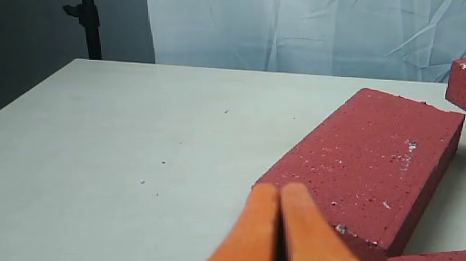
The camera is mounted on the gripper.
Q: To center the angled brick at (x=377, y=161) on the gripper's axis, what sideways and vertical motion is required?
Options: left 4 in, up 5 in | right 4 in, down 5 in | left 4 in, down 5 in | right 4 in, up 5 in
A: right 4 in, down 5 in
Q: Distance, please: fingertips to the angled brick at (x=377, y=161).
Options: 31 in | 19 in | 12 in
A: 12 in
